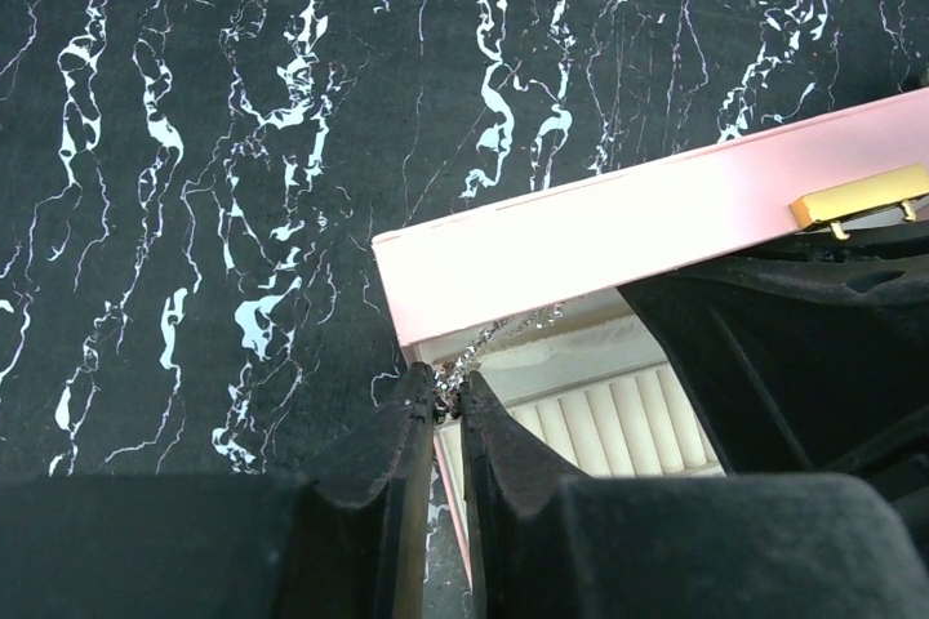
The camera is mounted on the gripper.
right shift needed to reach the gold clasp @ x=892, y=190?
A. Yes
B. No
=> A
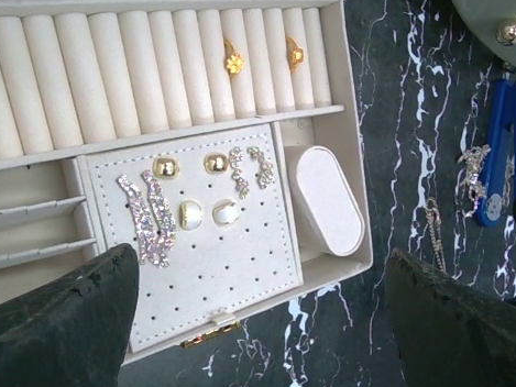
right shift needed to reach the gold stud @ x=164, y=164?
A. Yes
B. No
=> B
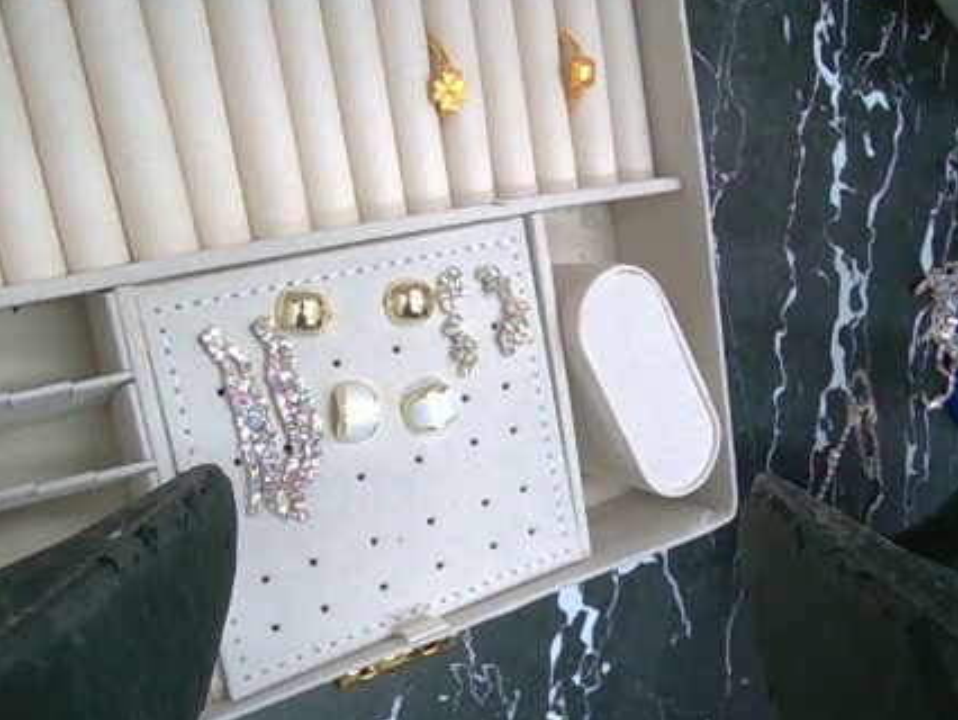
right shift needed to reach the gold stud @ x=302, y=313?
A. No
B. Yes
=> A
